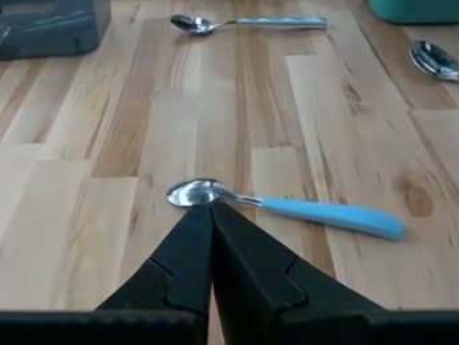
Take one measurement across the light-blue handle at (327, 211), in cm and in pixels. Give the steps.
Physical span ≈ 8.7 cm
Endpoints: (266, 198), (403, 229)
Span in the image = √((403 − 266)² + (229 − 198)²) = 140 px
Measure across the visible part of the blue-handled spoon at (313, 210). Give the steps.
Physical span ≈ 15.7 cm
Endpoints: (170, 188), (402, 225)
Span in the image = √((402 − 170)² + (225 − 188)²) = 235 px
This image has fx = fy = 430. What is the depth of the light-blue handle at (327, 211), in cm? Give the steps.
Depth = focal length × physical span / span in the image = 430 × 8.7 / 140 = 26.7 cm
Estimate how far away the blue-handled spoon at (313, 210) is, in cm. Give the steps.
Depth = focal length × physical span / span in the image = 430 × 15.7 / 235 = 28.7 cm
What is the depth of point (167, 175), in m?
0.336
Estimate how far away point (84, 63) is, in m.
0.488
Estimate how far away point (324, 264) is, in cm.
26.3
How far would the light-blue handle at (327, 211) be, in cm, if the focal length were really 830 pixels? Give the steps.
Depth = focal length × physical span / span in the image = 830 × 8.7 / 140 = 51.6 cm
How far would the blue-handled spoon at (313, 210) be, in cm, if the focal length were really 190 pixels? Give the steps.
Depth = focal length × physical span / span in the image = 190 × 15.7 / 235 = 12.7 cm
